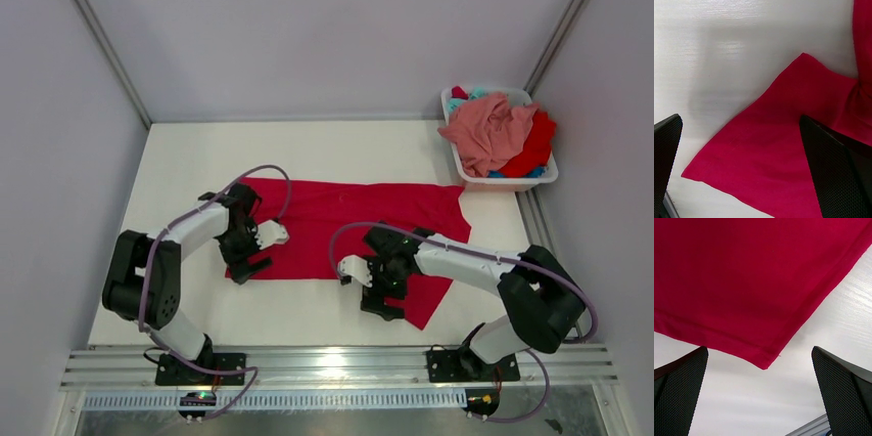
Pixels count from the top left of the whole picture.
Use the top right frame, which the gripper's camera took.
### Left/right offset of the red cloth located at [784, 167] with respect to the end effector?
right 4.0 centimeters

